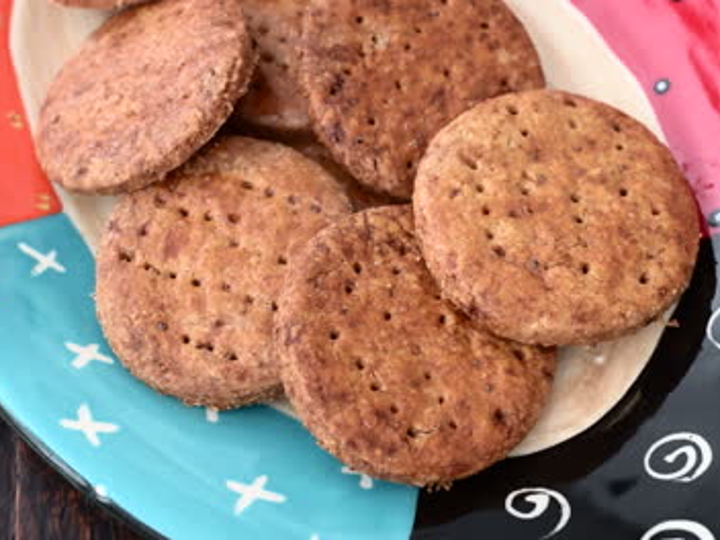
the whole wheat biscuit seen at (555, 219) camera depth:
12.8 in
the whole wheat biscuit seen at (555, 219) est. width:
2.6 in
